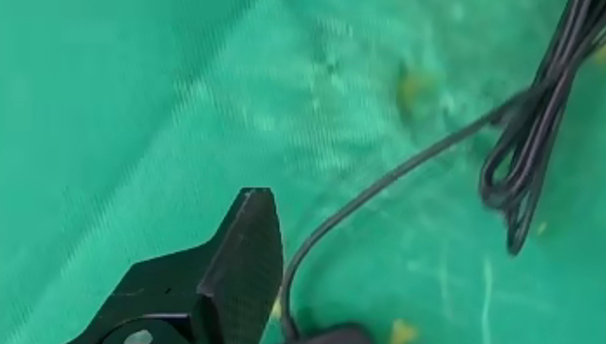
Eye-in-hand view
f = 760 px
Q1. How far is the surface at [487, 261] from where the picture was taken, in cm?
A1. Looks like 29.4 centimetres.

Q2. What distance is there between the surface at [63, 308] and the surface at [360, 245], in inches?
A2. Approximately 4.0 inches.

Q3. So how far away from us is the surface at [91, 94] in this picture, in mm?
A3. Looks like 252 millimetres.

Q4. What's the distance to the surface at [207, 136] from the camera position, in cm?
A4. The camera is 26.1 centimetres from the surface at [207, 136].

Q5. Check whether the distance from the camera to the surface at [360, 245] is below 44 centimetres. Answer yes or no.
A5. Yes

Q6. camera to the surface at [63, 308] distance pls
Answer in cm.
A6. About 27.3 centimetres from the camera.

